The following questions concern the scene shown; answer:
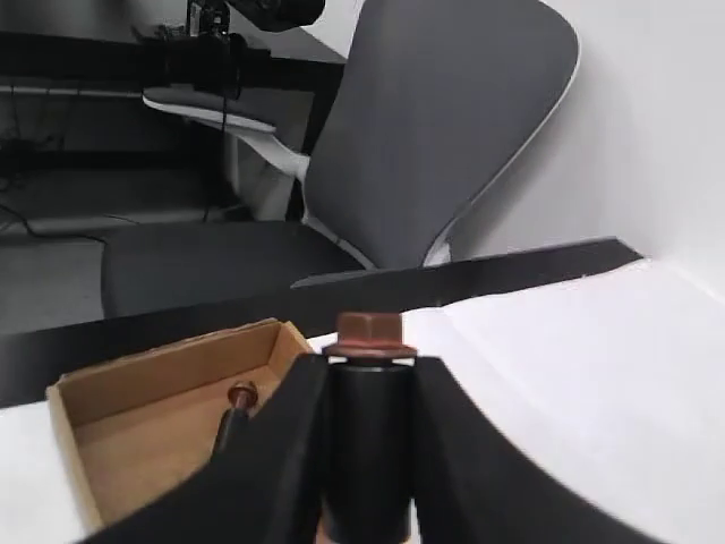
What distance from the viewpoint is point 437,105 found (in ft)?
2.920

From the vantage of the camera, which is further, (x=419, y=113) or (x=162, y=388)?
(x=419, y=113)

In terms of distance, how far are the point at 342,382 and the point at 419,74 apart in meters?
0.885

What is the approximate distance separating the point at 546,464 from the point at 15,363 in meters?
0.375

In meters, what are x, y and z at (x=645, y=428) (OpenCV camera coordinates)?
(0.233, 0.150, 0.468)

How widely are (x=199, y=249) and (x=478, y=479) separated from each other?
1.025 meters

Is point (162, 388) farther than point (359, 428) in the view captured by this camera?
Yes

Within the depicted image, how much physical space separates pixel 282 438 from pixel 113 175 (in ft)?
6.996

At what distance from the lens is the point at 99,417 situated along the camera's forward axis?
13.80 inches

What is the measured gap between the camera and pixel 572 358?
525mm

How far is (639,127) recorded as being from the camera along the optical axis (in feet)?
2.468

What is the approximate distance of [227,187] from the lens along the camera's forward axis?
1996 mm

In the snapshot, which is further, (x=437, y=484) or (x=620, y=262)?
(x=620, y=262)

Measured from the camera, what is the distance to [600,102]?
0.791 m

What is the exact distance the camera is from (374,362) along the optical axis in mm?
108

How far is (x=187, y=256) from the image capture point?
1021mm

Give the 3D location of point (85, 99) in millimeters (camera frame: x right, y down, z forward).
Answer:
(-1164, -622, 2364)

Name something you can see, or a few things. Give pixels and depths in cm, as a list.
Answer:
- dark strip [476, 273]: 62.0 cm
- cardboard box [114, 397]: 35.2 cm
